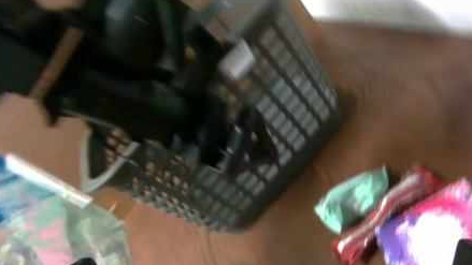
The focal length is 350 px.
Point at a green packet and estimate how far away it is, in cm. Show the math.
Pixel: (352, 197)
Endpoints: (325, 224), (385, 168)
Size in the image = √((385 - 325)² + (224 - 168)²) = 82 px
True size ≈ 12.6 cm
Distance = focal length · true size / size in the image = 350 · 12.6 / 82 = 53.8 cm
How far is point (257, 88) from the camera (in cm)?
52.2
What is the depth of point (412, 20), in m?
0.681
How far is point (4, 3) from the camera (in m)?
0.228
